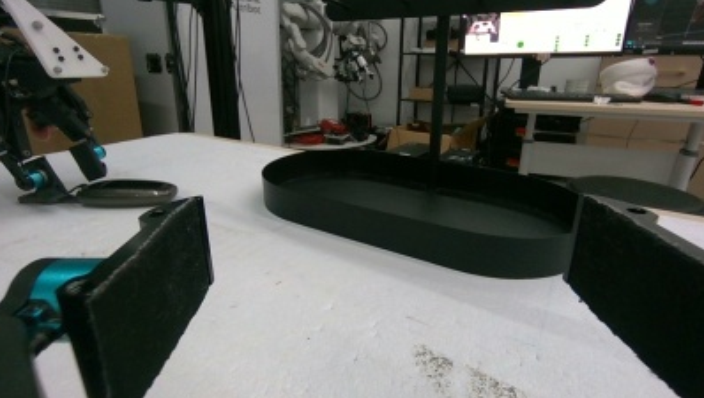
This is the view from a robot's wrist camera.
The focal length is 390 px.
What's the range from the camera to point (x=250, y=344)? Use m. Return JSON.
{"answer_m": 0.19}
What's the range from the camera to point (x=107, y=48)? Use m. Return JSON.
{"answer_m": 1.72}
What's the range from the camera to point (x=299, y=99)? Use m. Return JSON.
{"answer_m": 3.25}
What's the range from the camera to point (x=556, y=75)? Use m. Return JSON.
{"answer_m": 2.76}
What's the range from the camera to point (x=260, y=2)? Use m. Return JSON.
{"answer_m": 2.39}
